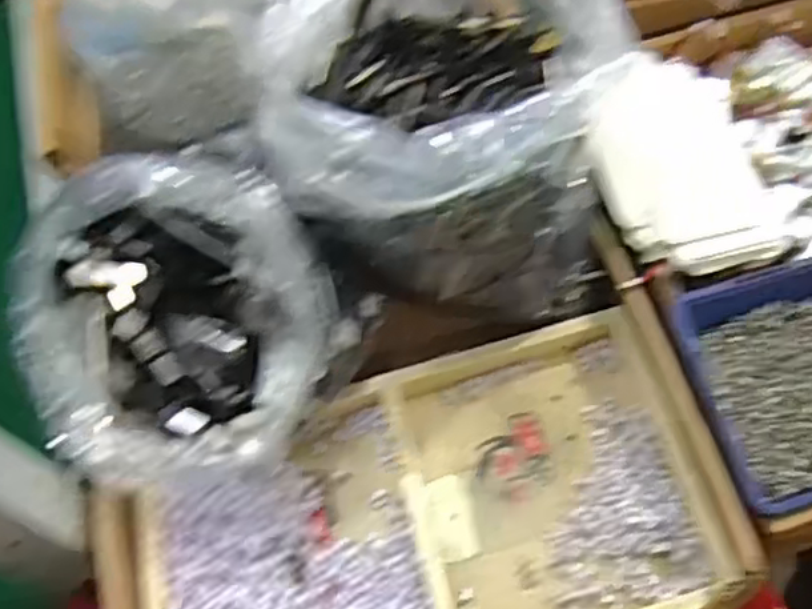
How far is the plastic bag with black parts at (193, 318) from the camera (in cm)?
53.6
